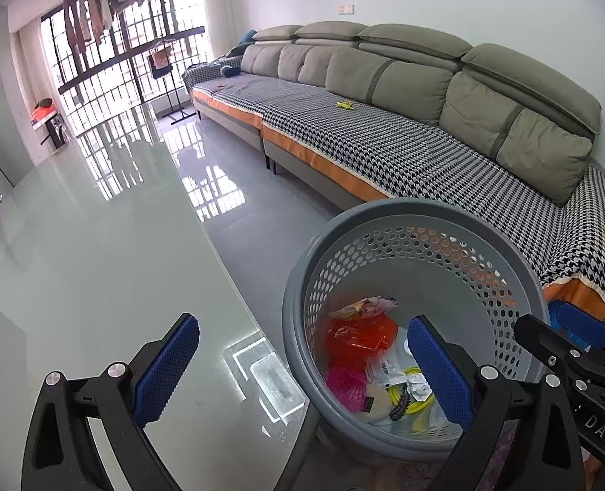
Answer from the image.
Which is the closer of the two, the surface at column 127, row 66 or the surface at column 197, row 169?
the surface at column 197, row 169

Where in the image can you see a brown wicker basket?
brown wicker basket not visible

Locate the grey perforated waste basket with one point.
column 453, row 231

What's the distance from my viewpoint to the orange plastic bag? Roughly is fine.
32 centimetres

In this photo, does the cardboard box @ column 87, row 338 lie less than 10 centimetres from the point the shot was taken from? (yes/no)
not in the image

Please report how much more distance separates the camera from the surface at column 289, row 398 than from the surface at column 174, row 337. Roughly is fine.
5 centimetres

